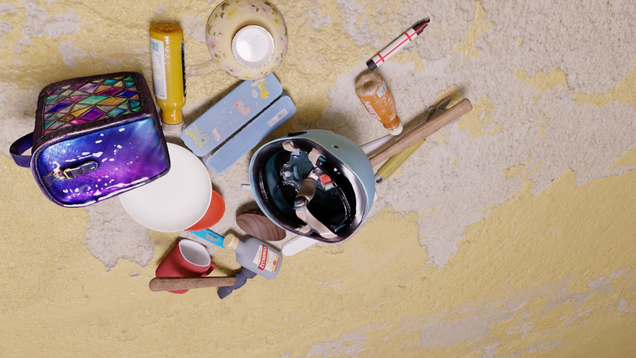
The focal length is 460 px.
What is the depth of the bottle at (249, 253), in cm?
108.5
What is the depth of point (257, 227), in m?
1.020
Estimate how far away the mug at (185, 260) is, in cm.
104.8
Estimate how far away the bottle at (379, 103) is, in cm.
94.3
